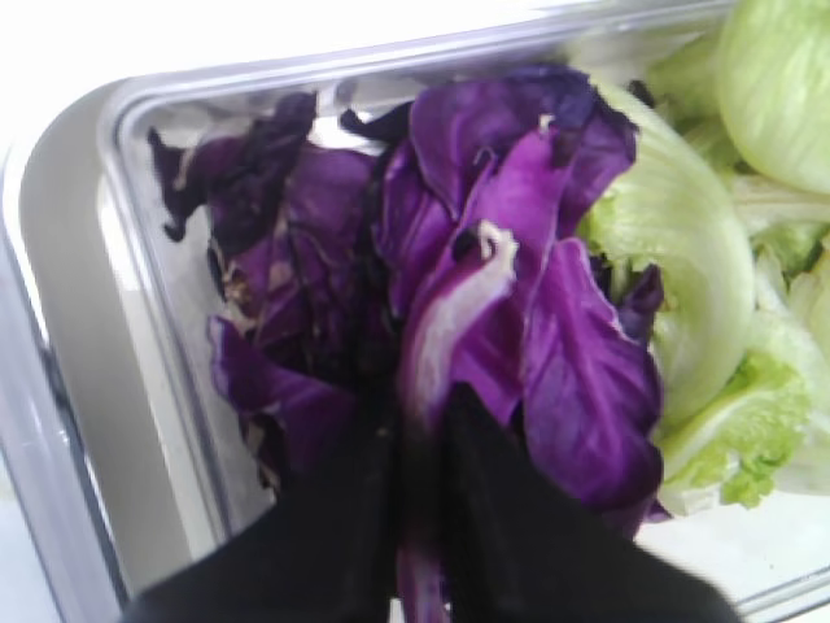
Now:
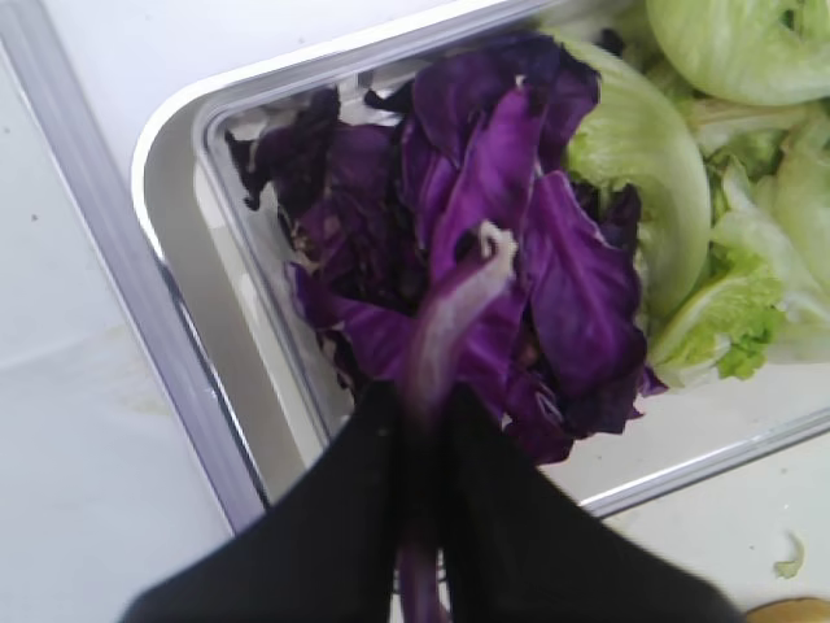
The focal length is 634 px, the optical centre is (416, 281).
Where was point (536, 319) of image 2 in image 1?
[527, 420]
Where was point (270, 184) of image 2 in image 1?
[203, 210]
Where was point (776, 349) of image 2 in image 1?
[786, 474]
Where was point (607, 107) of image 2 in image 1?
[638, 169]
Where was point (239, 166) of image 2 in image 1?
[162, 180]
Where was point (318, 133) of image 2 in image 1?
[278, 150]
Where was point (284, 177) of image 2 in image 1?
[224, 202]
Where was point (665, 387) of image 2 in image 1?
[669, 515]
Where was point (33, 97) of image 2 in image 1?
out of view
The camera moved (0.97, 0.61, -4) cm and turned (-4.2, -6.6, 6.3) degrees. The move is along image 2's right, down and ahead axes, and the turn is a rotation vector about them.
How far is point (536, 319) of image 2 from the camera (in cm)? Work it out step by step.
In image 1: (527, 420)
Lens distortion: small
With the camera's turn undone = (527, 420) rotated by (4.2, 6.6, -6.3) degrees = (615, 358)
Parallax in x = 615 - 536 = 79 px
Pixels from centre = 615 - 416 = 199 px
Depth = (focal length * move right - pixels from centre * move ahead) / parallax = (634 * 0.97 - 199 * (-4)) / 79 = (614.98 - (-796)) / 79 = 1410.98 / 79 = 17.9 cm
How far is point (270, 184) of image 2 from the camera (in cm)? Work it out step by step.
In image 1: (203, 210)
Lens distortion: small
With the camera's turn undone = (203, 210) rotated by (4.2, 6.6, -6.3) degrees = (271, 185)
Parallax in x = 271 - 270 = 1 px, too small to triangulate
Estimated depth: about 16.7 cm
